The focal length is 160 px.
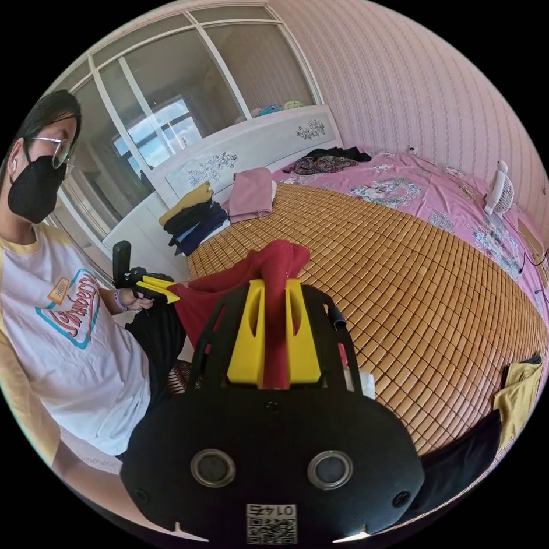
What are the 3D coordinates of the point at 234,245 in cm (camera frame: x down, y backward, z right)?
(-12.0, -65.7, -16.6)

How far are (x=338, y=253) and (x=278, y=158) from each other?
109.5cm

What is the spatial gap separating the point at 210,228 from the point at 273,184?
0.414 meters

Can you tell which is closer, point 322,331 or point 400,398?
point 322,331

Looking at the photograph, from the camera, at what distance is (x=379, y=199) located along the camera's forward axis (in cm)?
55.7

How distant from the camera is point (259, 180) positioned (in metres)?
0.751

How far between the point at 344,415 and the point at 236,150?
4.355 feet

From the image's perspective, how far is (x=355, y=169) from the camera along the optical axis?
816 millimetres

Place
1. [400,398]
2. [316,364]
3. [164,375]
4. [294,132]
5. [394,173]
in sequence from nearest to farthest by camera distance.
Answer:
[316,364], [400,398], [164,375], [394,173], [294,132]

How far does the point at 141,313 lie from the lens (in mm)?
414

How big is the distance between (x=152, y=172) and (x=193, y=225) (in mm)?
584

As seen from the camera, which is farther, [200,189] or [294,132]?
[294,132]

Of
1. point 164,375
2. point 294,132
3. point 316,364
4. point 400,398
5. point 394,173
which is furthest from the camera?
point 294,132

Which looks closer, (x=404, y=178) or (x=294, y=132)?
(x=404, y=178)

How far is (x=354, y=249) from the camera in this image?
0.440 m

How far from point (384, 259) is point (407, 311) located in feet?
0.527

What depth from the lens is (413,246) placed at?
0.365 metres

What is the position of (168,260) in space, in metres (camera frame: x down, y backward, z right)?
(-0.125, -1.212, -0.897)

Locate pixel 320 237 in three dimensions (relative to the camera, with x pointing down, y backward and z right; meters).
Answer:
(-0.123, -0.519, 0.153)

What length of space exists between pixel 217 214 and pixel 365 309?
74.8cm

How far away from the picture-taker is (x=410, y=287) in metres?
0.305

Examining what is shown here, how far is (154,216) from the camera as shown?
0.978 m

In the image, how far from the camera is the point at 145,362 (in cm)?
29.5
